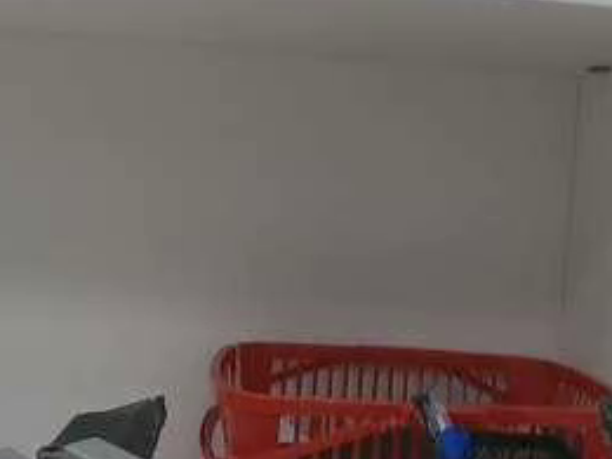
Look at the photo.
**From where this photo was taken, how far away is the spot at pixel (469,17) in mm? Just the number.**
457

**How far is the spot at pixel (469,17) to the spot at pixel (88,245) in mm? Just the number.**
303

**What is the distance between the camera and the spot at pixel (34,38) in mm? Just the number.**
609

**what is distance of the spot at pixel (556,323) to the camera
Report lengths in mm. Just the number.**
644

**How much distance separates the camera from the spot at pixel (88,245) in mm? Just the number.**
619

